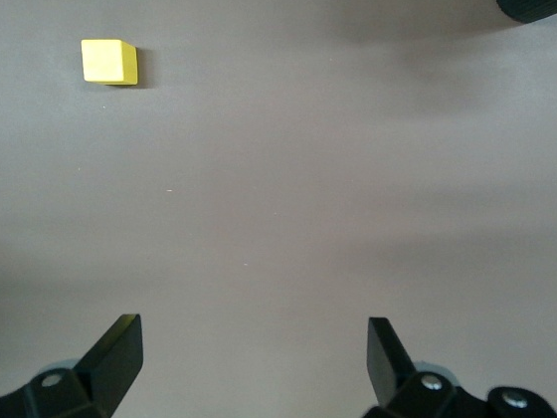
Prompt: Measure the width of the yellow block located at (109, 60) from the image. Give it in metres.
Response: 0.064 m

